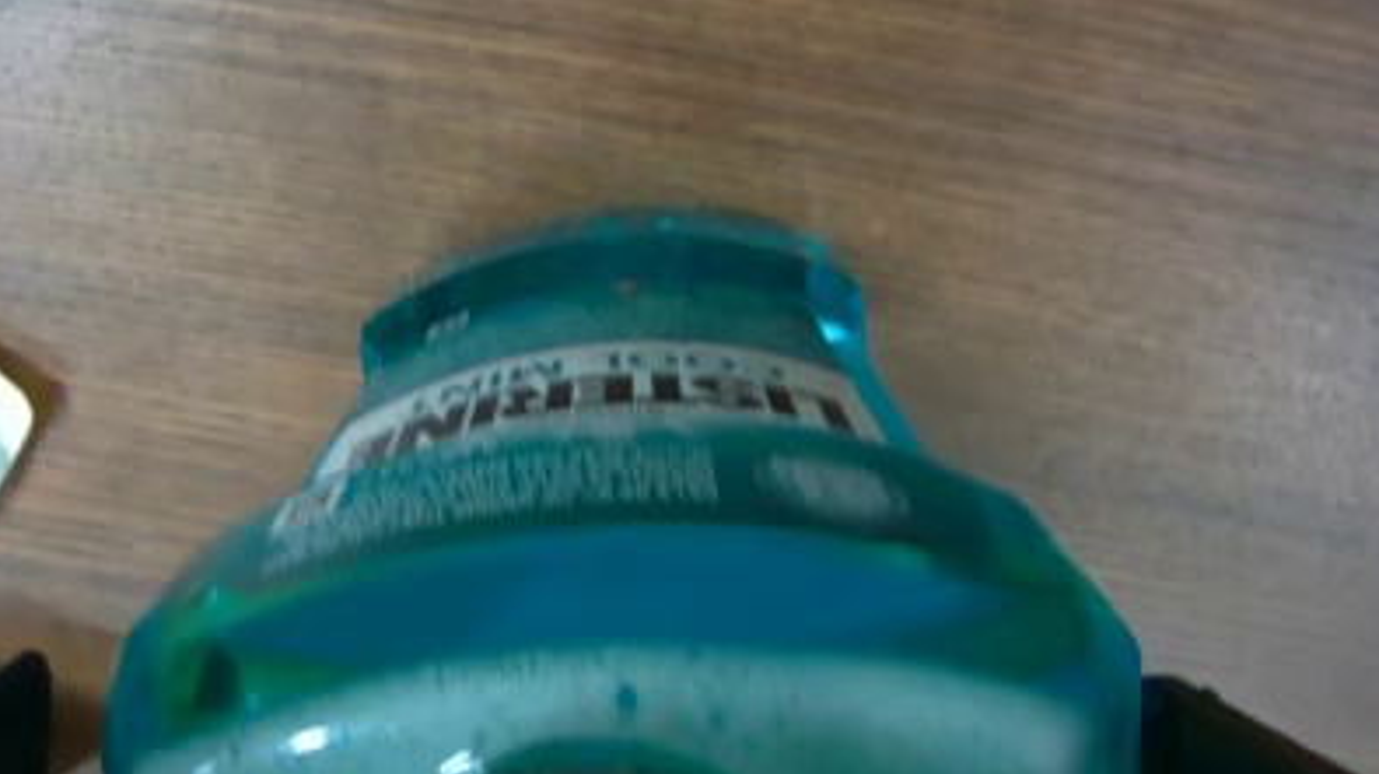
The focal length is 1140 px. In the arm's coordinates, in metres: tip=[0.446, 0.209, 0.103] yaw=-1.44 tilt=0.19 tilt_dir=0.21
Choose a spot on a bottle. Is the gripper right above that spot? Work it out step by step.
Bottle: at (656, 677)
Where the gripper would land: (582, 355)
Gap right in the image ≈ 0.006 m
Gap up in the image ≈ 0.016 m (measured parallel to the ground, though from here the point appears below the landing spot)
Image right, in the arm's axes = (cos(yaw), sin(yaw)) = (cos(-1.44), sin(-1.44)) = (0.130, -0.991)
Image up, in the arm's axes = (-sin(yaw), cos(yaw)) = (0.991, 0.130)
Move = gap right * image right + gap up * image up = 0.006 * (0.130, -0.991) + 0.016 * (0.991, 0.130) = (0.017, -0.004) m
Goal = tip + move = (0.446, 0.209) + (0.017, -0.004) = (0.463, 0.205) m
Distance to move = sqrt(0.017^2 + (-0.004)^2) = 0.017 m
Lined up (within 0.02 m)? 0.017 < 0.02, so yes
